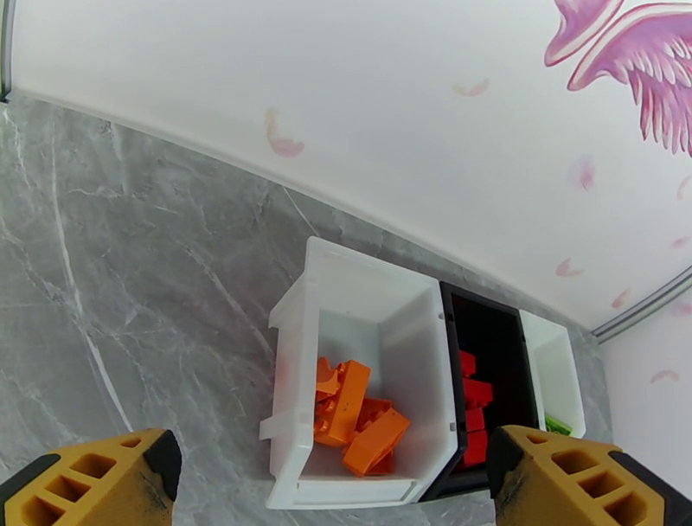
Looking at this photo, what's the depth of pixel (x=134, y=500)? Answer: 6.1 cm
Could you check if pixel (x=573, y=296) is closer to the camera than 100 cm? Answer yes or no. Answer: yes
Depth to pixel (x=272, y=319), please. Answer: 28.6 cm
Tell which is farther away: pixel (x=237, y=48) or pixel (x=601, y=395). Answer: pixel (x=601, y=395)
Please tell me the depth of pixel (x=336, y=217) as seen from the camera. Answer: 39.3 cm
